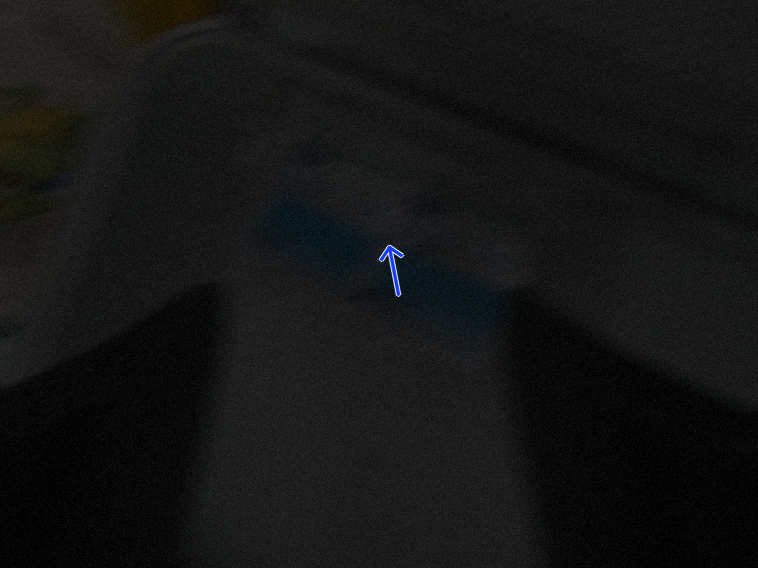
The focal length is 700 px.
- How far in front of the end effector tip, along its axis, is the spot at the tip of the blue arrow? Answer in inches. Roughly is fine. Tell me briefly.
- 3 inches forward.
